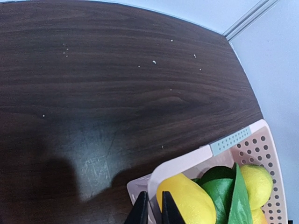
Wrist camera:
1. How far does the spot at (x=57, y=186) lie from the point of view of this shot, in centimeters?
Approx. 13 centimeters.
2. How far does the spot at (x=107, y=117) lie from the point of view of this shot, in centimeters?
Approx. 18 centimeters.
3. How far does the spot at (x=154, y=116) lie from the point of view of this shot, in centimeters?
Approx. 21 centimeters.
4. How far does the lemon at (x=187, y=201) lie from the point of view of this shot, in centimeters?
Approx. 11 centimeters.
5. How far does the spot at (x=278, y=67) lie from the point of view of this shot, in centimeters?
Approx. 36 centimeters.
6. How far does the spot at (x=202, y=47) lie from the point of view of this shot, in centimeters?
Approx. 34 centimeters.
